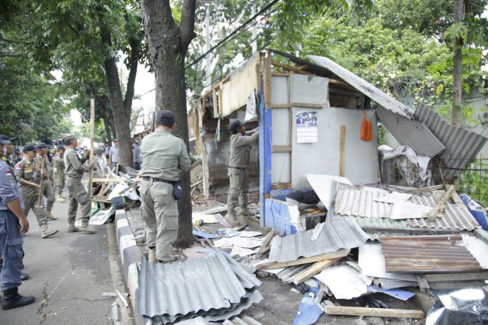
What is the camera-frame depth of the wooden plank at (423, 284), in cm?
309.2
